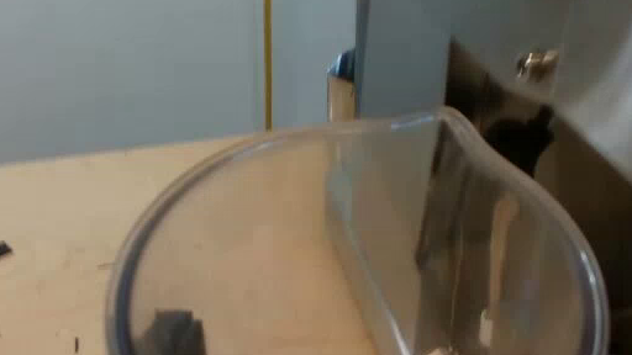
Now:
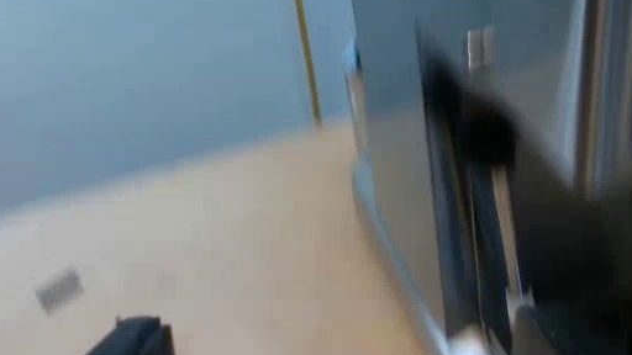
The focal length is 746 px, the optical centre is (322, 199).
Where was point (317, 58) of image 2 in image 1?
[275, 70]
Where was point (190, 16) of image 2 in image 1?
[151, 7]
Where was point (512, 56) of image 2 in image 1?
[583, 61]
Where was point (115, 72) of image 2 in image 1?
[62, 52]
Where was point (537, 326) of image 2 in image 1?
on the gripper
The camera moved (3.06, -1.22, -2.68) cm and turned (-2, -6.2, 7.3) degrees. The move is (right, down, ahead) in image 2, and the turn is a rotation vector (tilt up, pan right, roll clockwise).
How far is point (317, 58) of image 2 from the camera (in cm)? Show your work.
Match in image 1: (275, 70)
Lens distortion: small
Without the rotation = (275, 70) rotated by (2, 6.2, -7.3) degrees = (338, 45)
Parallax in x = 338 − 317 = 21 px
Pixels from centre = 338 − 322 = 16 px
Depth = (focal length × move right − pixels from centre × move ahead) / parallax = (746 × 3.06 − 16 × (-2.68)) / 21 = (2282.76 − (-42.88)) / 21 = 2325.64 / 21 = 110.7 cm
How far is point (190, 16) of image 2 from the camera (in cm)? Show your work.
Match in image 1: (151, 7)
Lens distortion: small
Without the rotation = (151, 7) rotated by (2, 6.2, -7.3) degrees = (209, 1)
Parallax in x = 209 − 190 = 19 px
Pixels from centre = 209 − 322 = -113 px
Depth = (focal length × move right − pixels from centre × move ahead) / parallax = (746 × 3.06 − (-113) × (-2.68)) / 19 = (2282.76 − 302.84) / 19 = 1979.92 / 19 = 104.2 cm
